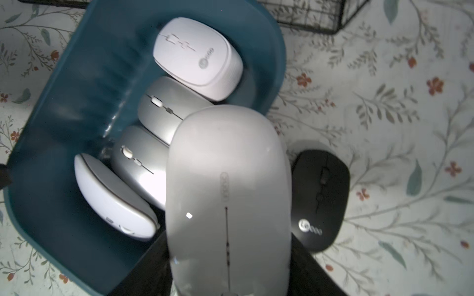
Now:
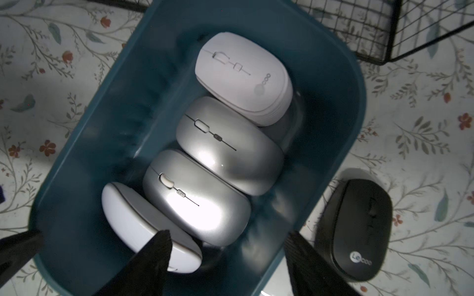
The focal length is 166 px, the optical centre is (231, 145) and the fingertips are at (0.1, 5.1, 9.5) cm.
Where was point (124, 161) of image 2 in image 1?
[97, 139]
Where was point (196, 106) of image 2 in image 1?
[154, 85]
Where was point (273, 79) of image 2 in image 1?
[217, 52]
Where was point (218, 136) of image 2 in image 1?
[169, 109]
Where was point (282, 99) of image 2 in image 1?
[227, 70]
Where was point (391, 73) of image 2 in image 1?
[347, 43]
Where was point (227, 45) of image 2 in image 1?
[177, 27]
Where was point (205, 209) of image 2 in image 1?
[158, 177]
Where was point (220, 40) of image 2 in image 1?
[173, 25]
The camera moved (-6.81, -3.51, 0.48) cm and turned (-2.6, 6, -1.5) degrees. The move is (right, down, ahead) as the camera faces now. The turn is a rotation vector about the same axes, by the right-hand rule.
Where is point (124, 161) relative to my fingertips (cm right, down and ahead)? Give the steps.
Match in image 1: (97, 139)
Lens distortion: small
Without the rotation = (97, 139) rotated by (2.6, -6, 1.5) degrees = (65, 126)
Disparity in x = 65 - 124 = -59 px
Pixels from centre = 65 - 231 = -166 px
Depth = (focal length · move right - pixels from centre · move ahead) / disparity = (166 · (-6.81) - (-166) · 0.48) / (-59) = (-1130.46 - (-79.68)) / (-59) = -1050.78 / (-59) = 17.8 cm
Right of the camera = (x - centre x) · depth / focal length = (124 - 231) · 17.8 / 166 = -11.5 cm
Down from the camera = (y - centre y) · depth / focal length = (161 - 145) · 17.8 / 166 = 1.7 cm
Offset = (right, down, depth) - fingertips = (-11.5, 1.7, 17.8) - (0.1, 5.1, 9.5) = (-11.6, -3.4, 8.3) cm
Is that point where the fingertips would close? no
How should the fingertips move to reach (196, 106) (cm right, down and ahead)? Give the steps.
Match in image 1: (154, 85)
Lens distortion: small
Without the rotation = (154, 85) rotated by (2.6, -6, 1.5) degrees = (132, 70)
Disparity in x = 132 - 196 = -64 px
Pixels from centre = 132 - 231 = -99 px
Depth = (focal length · move right - pixels from centre · move ahead) / disparity = (166 · (-6.81) - (-99) · 0.48) / (-64) = (-1130.46 - (-47.52)) / (-64) = -1082.94 / (-64) = 16.9 cm
Right of the camera ≈ -3.5 cm
Down from the camera ≈ -3.7 cm
Offset = (right, down, depth) - fingertips = (-3.5, -3.7, 16.9) - (0.1, 5.1, 9.5) = (-3.6, -8.8, 7.4) cm
Is that point where the fingertips would close? no
